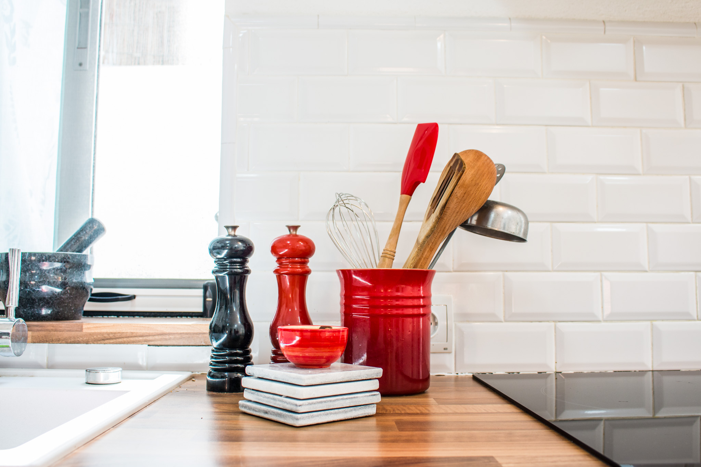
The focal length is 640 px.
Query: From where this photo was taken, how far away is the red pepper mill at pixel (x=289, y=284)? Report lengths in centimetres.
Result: 82.4 centimetres
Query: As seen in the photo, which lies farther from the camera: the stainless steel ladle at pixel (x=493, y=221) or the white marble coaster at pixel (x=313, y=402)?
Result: the stainless steel ladle
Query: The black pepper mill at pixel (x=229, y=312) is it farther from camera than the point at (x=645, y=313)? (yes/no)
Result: no
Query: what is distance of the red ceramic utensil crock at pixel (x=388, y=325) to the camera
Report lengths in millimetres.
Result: 778 millimetres
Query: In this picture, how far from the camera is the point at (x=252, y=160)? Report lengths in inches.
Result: 38.2 inches
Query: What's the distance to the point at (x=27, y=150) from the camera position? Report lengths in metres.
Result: 1.146 metres
